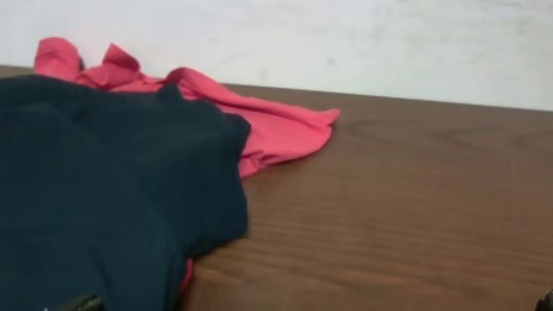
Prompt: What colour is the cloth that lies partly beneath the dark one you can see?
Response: Pinkish red

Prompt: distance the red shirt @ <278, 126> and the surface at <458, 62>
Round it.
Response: 27 centimetres

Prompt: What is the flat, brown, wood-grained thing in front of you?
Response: It is a wooden surface, like a tabletop.

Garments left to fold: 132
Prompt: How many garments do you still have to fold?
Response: I still have 132 garments to fold.

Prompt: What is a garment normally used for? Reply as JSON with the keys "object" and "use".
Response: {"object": "garment", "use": "being worn on the body"}

